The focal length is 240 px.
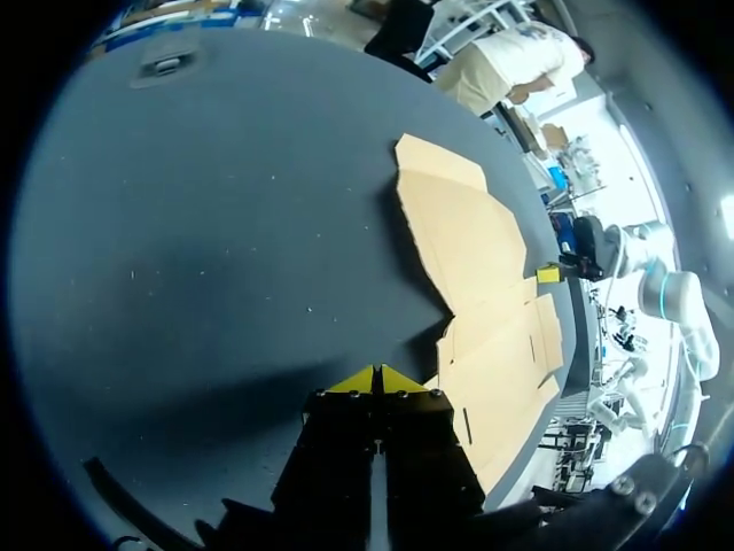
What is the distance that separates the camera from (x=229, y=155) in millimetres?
116

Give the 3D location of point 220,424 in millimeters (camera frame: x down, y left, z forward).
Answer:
(69, 77, 85)

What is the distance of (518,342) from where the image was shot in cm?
27.2

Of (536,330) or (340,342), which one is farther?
(536,330)

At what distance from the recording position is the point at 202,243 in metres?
0.100

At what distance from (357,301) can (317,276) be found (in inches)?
1.16

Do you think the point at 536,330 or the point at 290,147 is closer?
the point at 290,147

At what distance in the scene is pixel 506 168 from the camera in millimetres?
440

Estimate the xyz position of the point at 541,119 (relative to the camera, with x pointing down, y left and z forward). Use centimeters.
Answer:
(-288.5, -289.9, 275.2)

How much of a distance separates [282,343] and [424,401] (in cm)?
7.8

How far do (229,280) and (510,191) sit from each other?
0.488m

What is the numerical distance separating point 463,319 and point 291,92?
0.834ft

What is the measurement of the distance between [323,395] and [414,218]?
0.489 feet

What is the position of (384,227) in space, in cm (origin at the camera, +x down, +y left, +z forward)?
(-4.1, -0.5, 17.6)

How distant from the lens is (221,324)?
0.099 metres

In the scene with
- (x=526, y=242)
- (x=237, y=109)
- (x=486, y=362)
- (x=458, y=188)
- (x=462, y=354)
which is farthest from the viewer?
(x=526, y=242)

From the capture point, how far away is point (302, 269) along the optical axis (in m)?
0.132

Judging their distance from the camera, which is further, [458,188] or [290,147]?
[458,188]

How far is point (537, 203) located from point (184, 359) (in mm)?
767

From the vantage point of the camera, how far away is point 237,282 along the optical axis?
0.357ft

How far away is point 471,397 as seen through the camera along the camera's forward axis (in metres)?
0.194

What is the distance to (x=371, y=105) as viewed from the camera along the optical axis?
0.689ft

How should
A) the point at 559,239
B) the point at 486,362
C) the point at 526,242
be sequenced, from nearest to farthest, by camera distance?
the point at 486,362
the point at 526,242
the point at 559,239
